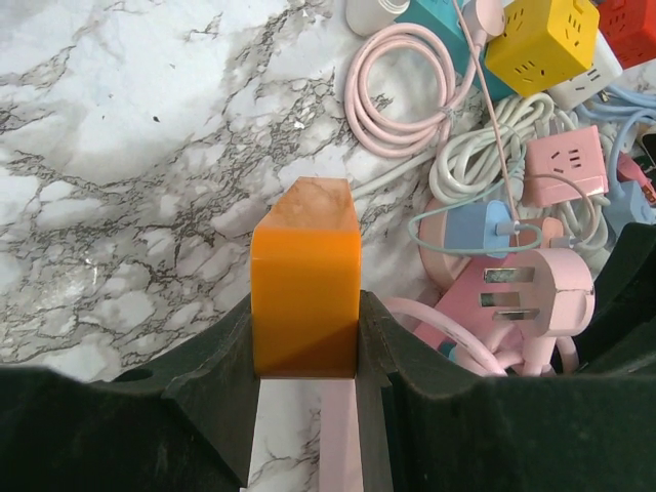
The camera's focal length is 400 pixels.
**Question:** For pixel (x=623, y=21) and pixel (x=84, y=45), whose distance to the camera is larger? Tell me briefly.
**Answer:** Pixel (x=623, y=21) is more distant.

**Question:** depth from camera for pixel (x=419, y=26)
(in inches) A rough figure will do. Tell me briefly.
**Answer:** 12 inches, roughly.

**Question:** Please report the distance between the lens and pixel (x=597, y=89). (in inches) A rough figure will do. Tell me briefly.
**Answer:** 15 inches from the camera.

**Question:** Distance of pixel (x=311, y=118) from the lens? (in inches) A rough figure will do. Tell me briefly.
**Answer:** It's about 12 inches away.

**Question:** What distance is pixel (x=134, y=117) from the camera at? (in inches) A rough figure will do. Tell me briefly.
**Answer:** It's about 10 inches away.

